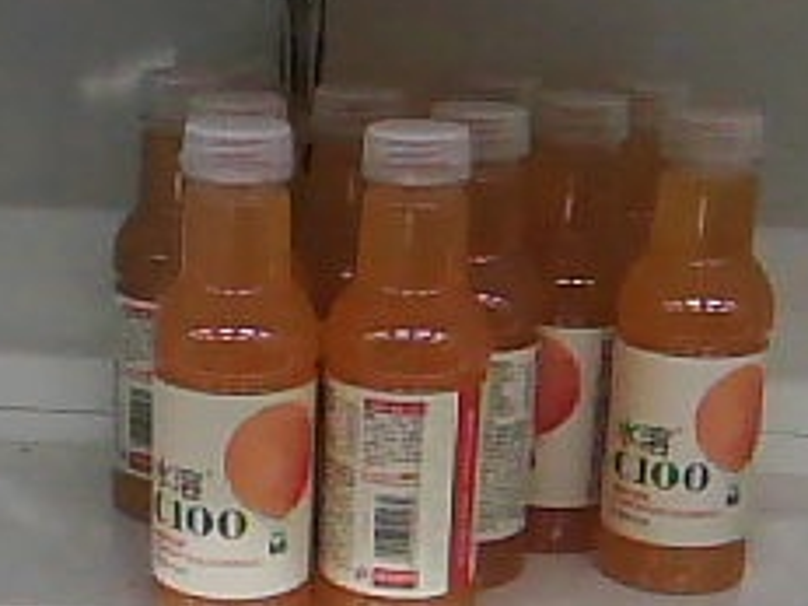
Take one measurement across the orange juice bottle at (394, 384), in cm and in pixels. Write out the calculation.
Actual span: about 5.7 cm
Opposite edges: (326, 382), (479, 387)
Span in pixels = sqrt((479 - 326)^2 + (387 - 382)^2) = 153 px
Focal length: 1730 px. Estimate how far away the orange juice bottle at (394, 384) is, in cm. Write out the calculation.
Depth = focal length * actual span / span in pixels = 1730 * 5.7 / 153 = 64.5 cm
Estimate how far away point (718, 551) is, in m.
0.723
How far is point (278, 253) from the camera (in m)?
0.625
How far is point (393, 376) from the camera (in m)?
0.629
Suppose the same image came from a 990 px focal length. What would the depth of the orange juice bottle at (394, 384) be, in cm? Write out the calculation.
Depth = focal length * actual span / span in pixels = 990 * 5.7 / 153 = 36.9 cm
